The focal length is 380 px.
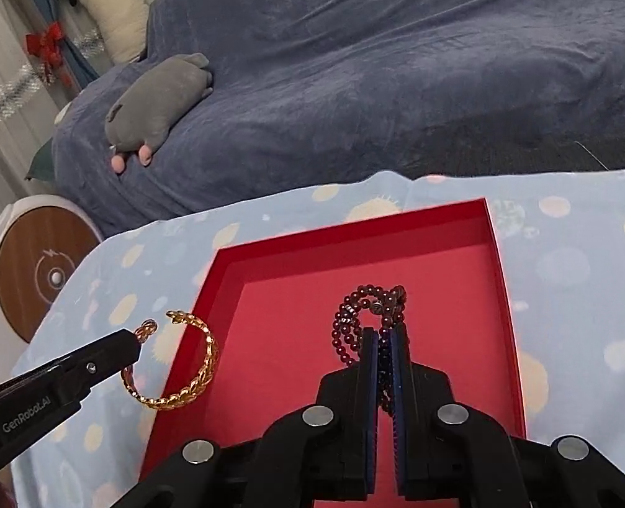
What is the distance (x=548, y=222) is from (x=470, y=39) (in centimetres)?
67.1

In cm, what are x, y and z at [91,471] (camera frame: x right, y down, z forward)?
(-23.6, 21.5, 29.7)

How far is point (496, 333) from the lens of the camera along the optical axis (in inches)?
9.19

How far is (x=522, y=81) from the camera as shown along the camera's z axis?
0.63m

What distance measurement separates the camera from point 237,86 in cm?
116.3

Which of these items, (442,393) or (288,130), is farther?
(288,130)

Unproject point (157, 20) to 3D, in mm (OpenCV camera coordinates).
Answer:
(-725, -985, 1356)

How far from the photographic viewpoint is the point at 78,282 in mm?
597

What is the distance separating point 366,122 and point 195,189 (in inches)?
19.54

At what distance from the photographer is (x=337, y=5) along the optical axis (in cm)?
99.6

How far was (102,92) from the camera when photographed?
1197mm

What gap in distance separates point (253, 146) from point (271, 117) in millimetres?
80

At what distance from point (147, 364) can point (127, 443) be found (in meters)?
0.09

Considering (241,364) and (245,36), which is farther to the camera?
(245,36)

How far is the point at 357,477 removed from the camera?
0.07m

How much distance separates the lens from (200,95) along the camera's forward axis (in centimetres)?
120.9

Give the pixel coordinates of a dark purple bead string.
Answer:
(371, 303)
